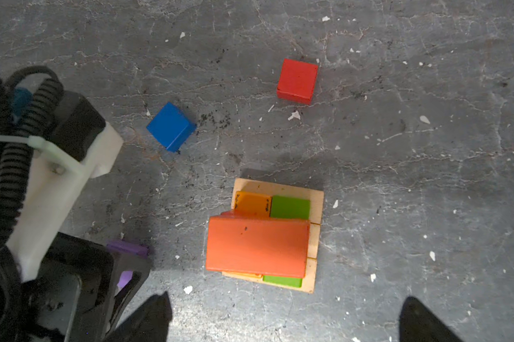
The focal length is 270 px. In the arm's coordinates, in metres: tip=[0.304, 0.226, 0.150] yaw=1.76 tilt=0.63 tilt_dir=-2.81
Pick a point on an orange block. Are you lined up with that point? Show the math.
Orange block: pixel (253, 246)
Going straight down, the gripper lands at: (292, 264)
Error right in the image ≈ -0.024 m
Error up in the image ≈ 0.010 m
Image right, in the arm's axes = (cos(yaw), sin(yaw)) = (cos(1.76), sin(1.76)) = (-0.188, 0.982)
Image up, in the arm's axes = (-sin(yaw), cos(yaw)) = (-0.982, -0.188)
Move = error right × image right + error up × image up = -0.024 × (-0.188, 0.982) + 0.010 × (-0.982, -0.188) = (-0.005, -0.025) m
Goal = tip + move = (0.304, 0.226) + (-0.005, -0.025) = (0.299, 0.201) m
Distance to move = √((-0.005)² + (-0.025)²) = 0.025 m
Lined up (within 0.02 m)? 0.025 ≥ 0.02, so no
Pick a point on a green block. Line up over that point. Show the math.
Green block: pixel (294, 208)
Going straight down, the gripper lands at: (292, 264)
Error right in the image ≈ -0.002 m
Error up in the image ≈ 0.028 m
Image right, in the arm's axes = (cos(yaw), sin(yaw)) = (cos(1.76), sin(1.76)) = (-0.188, 0.982)
Image up, in the arm's axes = (-sin(yaw), cos(yaw)) = (-0.982, -0.188)
Move = error right × image right + error up × image up = -0.002 × (-0.188, 0.982) + 0.028 × (-0.982, -0.188) = (-0.027, -0.007) m
Goal = tip + move = (0.304, 0.226) + (-0.027, -0.007) = (0.277, 0.219) m
Distance to move = √((-0.027)² + (-0.007)²) = 0.028 m
Lined up before the move (within 0.02 m)? 0.028 ≥ 0.02, so no
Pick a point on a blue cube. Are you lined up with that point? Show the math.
Blue cube: pixel (171, 128)
Going straight down, the gripper lands at: (292, 264)
Error right in the image ≈ -0.108 m
Error up in the image ≈ 0.092 m
Image right, in the arm's axes = (cos(yaw), sin(yaw)) = (cos(1.76), sin(1.76)) = (-0.188, 0.982)
Image up, in the arm's axes = (-sin(yaw), cos(yaw)) = (-0.982, -0.188)
Move = error right × image right + error up × image up = -0.108 × (-0.188, 0.982) + 0.092 × (-0.982, -0.188) = (-0.070, -0.123) m
Goal = tip + move = (0.304, 0.226) + (-0.070, -0.123) = (0.234, 0.103) m
Distance to move = √((-0.070)² + (-0.123)²) = 0.142 m
Lined up (within 0.02 m)? 0.142 ≥ 0.02, so no
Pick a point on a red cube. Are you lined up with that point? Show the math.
Red cube: pixel (299, 73)
Going straight down, the gripper lands at: (292, 264)
Error right in the image ≈ 0.003 m
Error up in the image ≈ 0.134 m
Image right, in the arm's axes = (cos(yaw), sin(yaw)) = (cos(1.76), sin(1.76)) = (-0.188, 0.982)
Image up, in the arm's axes = (-sin(yaw), cos(yaw)) = (-0.982, -0.188)
Move = error right × image right + error up × image up = 0.003 × (-0.188, 0.982) + 0.134 × (-0.982, -0.188) = (-0.132, -0.022) m
Goal = tip + move = (0.304, 0.226) + (-0.132, -0.022) = (0.172, 0.204) m
Distance to move = √((-0.132)² + (-0.022)²) = 0.134 m
Lined up (within 0.02 m)? 0.134 ≥ 0.02, so no
